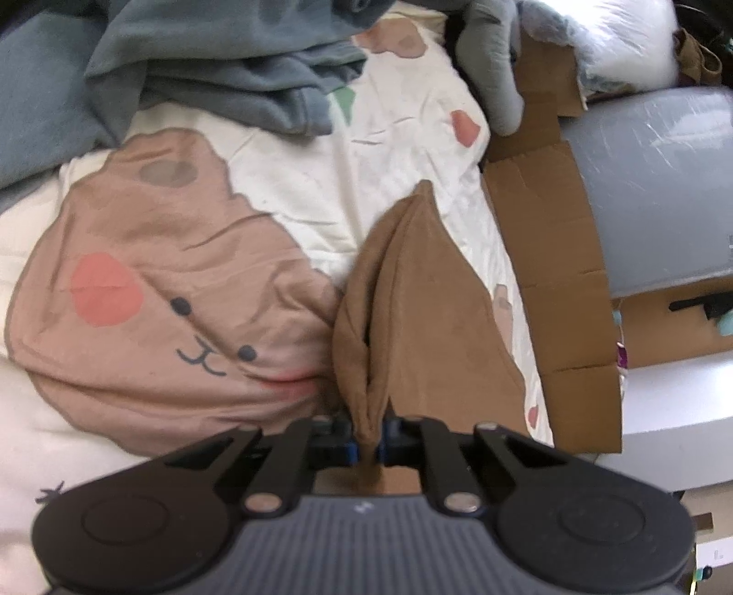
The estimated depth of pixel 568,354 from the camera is 0.668 m.
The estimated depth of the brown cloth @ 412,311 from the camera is 0.288 m.
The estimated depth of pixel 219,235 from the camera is 0.169 m.
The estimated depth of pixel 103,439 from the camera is 0.105 m.
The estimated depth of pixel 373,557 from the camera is 0.045 m.
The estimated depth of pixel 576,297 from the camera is 0.640 m.
